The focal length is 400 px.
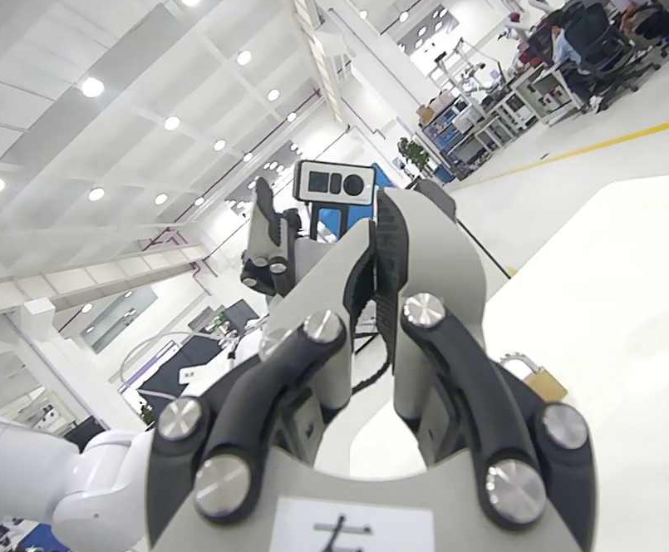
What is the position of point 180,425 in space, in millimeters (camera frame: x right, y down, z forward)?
(-27, 26, 74)

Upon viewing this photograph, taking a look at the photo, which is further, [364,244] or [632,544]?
[632,544]

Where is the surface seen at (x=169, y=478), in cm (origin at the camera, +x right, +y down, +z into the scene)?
(-2.7, 3.3, 6.8)

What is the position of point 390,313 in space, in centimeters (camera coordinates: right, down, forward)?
(1.5, 1.0, 11.1)

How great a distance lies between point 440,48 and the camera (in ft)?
18.42

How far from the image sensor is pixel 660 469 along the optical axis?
24.1 cm

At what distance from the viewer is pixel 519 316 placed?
52.7 centimetres

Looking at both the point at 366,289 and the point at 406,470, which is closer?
the point at 366,289

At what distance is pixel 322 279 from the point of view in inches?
4.17

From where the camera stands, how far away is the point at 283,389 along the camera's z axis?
7.8 centimetres

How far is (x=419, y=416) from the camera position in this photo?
0.306 ft

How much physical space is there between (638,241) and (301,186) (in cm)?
38.5

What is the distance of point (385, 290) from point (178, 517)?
0.236 ft

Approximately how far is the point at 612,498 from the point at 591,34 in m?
4.49

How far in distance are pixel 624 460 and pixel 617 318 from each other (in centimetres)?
15.1

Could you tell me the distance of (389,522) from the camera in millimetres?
59

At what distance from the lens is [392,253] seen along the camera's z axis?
0.359 feet

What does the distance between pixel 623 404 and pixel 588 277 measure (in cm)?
20.3

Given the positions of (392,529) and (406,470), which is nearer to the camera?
(392,529)

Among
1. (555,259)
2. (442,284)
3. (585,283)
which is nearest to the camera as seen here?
(442,284)

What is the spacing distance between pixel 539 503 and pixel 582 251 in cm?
54.7

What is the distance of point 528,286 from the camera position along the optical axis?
56.7cm

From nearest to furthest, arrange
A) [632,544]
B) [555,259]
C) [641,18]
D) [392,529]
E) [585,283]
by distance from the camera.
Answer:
[392,529]
[632,544]
[585,283]
[555,259]
[641,18]
